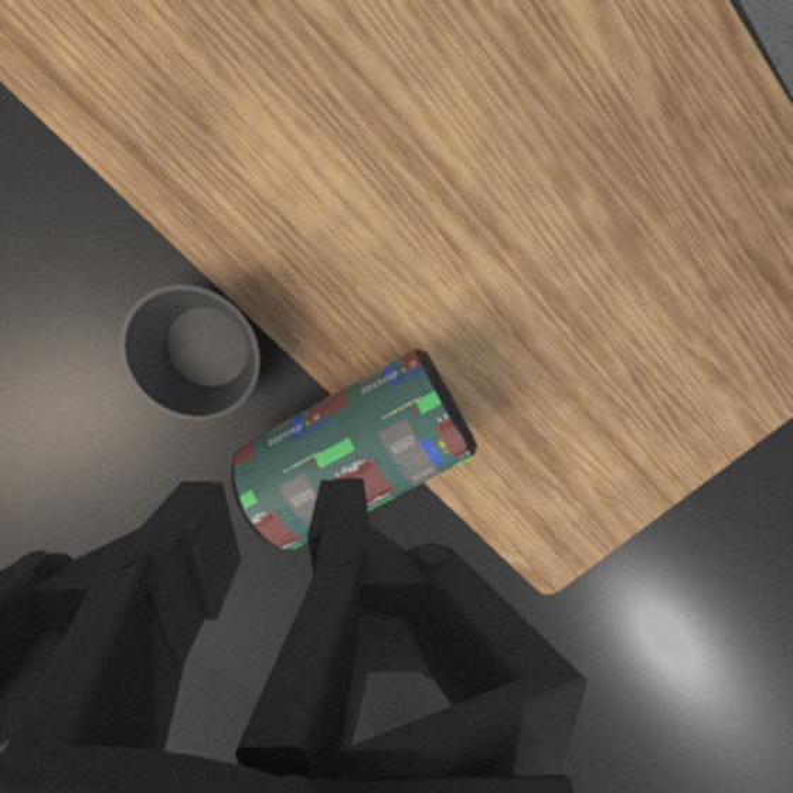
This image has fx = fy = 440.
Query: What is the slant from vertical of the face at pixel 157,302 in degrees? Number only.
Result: 26
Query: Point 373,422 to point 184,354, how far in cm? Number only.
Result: 13
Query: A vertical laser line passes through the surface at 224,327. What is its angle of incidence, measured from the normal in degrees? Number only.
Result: 0
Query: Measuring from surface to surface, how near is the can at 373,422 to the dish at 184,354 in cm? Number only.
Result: 2
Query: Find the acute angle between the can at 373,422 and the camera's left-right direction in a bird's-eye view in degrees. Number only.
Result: 29
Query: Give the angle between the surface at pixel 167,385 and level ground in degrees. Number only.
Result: 65
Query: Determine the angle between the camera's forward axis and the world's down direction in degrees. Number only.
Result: 16
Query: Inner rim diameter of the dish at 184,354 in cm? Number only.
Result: 7
